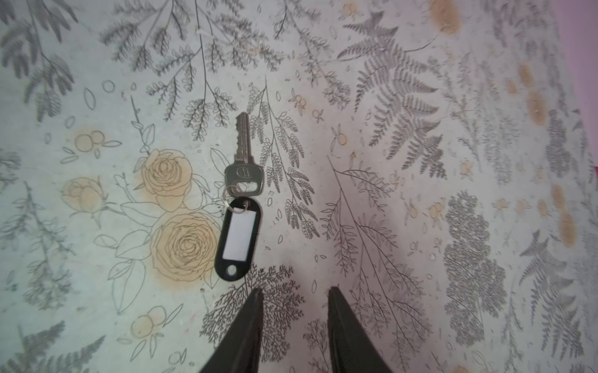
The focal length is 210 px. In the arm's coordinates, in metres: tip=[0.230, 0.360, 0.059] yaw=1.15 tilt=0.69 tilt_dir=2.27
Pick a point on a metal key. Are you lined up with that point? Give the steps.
Metal key: at (244, 162)
Going straight down, the gripper lands at: (269, 273)
Error right in the picture ≈ -0.018 m
Error up in the picture ≈ 0.069 m
Picture right, in the arm's axes = (cos(yaw), sin(yaw)) = (cos(1.15), sin(1.15)) = (0.408, 0.913)
Picture up, in the arm's axes = (-sin(yaw), cos(yaw)) = (-0.913, 0.408)
Move = error right × picture right + error up × picture up = -0.018 × (0.408, 0.913) + 0.069 × (-0.913, 0.408) = (-0.070, 0.012) m
Target = tip + move = (0.230, 0.360) + (-0.070, 0.012) = (0.160, 0.372) m
Distance to move = √((-0.070)² + 0.012²) = 0.071 m
Lined up (within 0.02 m)? 0.071 ≥ 0.02, so no
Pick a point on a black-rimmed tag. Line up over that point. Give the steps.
Black-rimmed tag: at (239, 239)
Going straight down, the gripper lands at: (269, 273)
Error right in the picture ≈ -0.020 m
Error up in the picture ≈ 0.022 m
Picture right, in the arm's axes = (cos(yaw), sin(yaw)) = (cos(1.15), sin(1.15)) = (0.408, 0.913)
Picture up, in the arm's axes = (-sin(yaw), cos(yaw)) = (-0.913, 0.408)
Move = error right × picture right + error up × picture up = -0.020 × (0.408, 0.913) + 0.022 × (-0.913, 0.408) = (-0.028, -0.009) m
Target = tip + move = (0.230, 0.360) + (-0.028, -0.009) = (0.202, 0.351) m
Distance to move = √((-0.028)² + (-0.009)²) = 0.029 m
Lined up before the move (within 0.02 m)? 0.029 ≥ 0.02, so no
